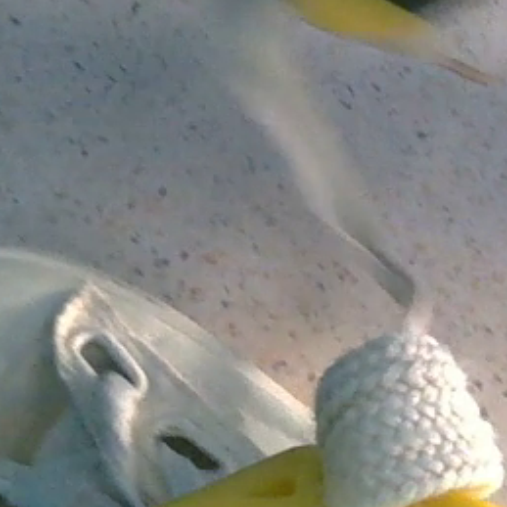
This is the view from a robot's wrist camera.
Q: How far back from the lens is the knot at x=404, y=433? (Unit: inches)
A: 2.9
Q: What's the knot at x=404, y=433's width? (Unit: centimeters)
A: 1.7
